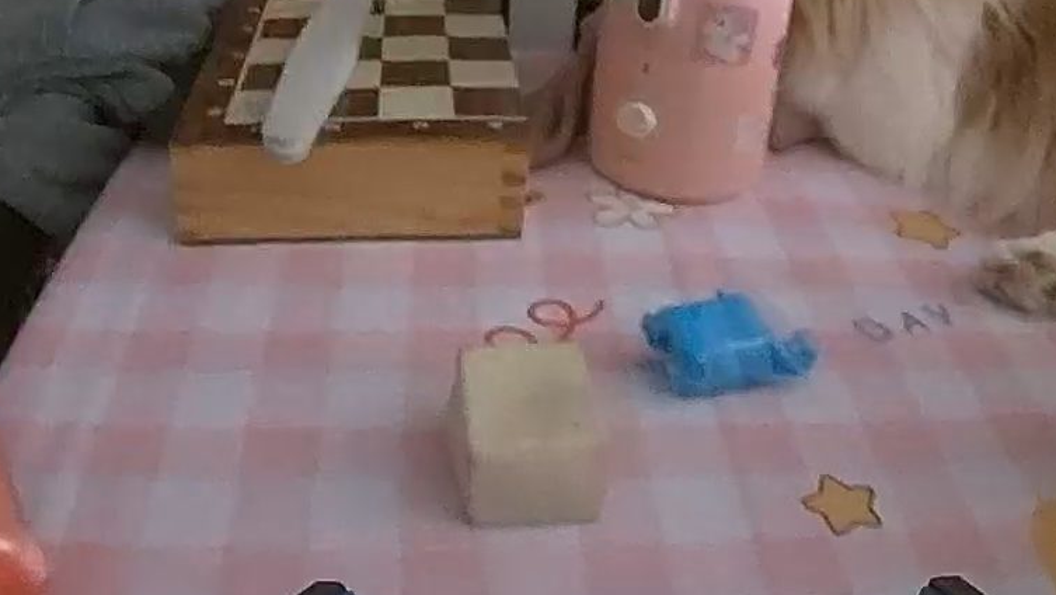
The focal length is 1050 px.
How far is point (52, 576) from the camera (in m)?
0.260
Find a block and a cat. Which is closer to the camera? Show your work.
Block: at (525, 423), depth ≈ 30.0 cm
Cat: at (1007, 55), depth ≈ 49.3 cm
Depths: 30.0 < 49.3
Closer: block
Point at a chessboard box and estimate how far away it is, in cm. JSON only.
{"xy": [376, 176], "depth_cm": 39.7}
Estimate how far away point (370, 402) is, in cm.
33.7
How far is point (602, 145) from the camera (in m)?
0.468
